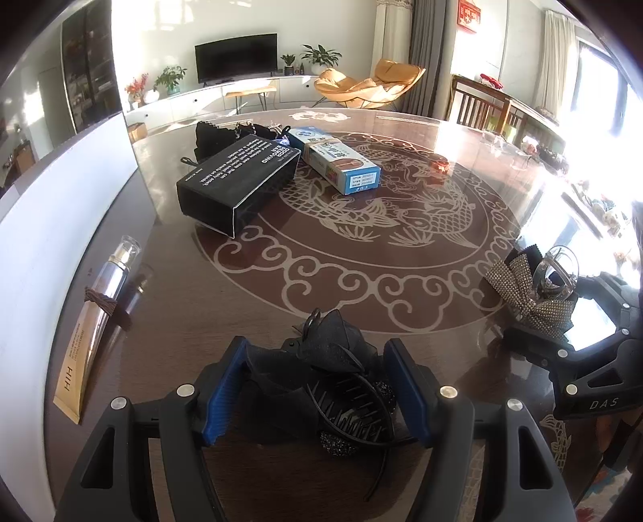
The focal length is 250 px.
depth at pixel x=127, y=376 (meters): 0.106
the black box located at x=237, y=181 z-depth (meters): 0.165
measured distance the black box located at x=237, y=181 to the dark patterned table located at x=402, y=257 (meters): 0.132
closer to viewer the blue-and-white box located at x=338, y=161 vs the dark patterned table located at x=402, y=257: dark patterned table
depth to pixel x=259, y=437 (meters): 0.096
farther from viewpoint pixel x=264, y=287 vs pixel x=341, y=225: pixel x=341, y=225
